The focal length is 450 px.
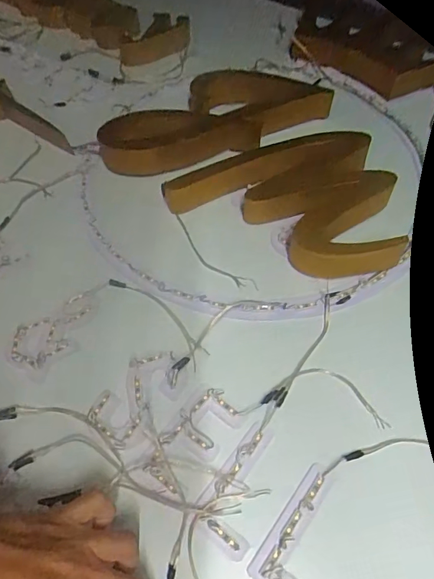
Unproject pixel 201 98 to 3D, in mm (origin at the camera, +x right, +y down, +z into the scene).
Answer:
(-26, -315, 745)

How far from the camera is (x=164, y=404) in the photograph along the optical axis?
1.486 feet

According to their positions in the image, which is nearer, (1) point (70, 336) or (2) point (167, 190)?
(1) point (70, 336)

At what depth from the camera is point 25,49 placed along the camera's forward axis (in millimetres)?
815

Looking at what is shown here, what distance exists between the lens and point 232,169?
0.595m

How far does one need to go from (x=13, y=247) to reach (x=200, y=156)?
28.1 cm

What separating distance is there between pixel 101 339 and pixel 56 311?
0.211ft

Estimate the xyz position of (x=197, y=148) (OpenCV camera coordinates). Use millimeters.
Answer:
(-27, -199, 641)

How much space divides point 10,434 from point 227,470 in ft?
0.692

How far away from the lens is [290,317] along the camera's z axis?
0.511m

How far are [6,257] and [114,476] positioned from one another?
0.300 m

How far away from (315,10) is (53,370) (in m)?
0.778

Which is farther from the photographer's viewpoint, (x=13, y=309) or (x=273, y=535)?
(x=13, y=309)

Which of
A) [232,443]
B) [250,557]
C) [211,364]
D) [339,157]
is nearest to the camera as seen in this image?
[250,557]

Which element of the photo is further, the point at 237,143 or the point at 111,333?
the point at 237,143

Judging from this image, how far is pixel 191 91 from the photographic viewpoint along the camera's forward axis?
2.430ft

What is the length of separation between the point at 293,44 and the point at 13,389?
71.0 centimetres

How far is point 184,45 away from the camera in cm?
87.2

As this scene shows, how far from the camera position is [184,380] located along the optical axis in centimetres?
46.7

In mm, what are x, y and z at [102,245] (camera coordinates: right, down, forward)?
(-143, -55, 568)

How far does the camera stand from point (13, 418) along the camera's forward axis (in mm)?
445

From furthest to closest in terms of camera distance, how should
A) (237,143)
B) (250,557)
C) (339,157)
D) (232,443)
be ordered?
(237,143)
(339,157)
(232,443)
(250,557)

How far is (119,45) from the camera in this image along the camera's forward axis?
85.6 cm
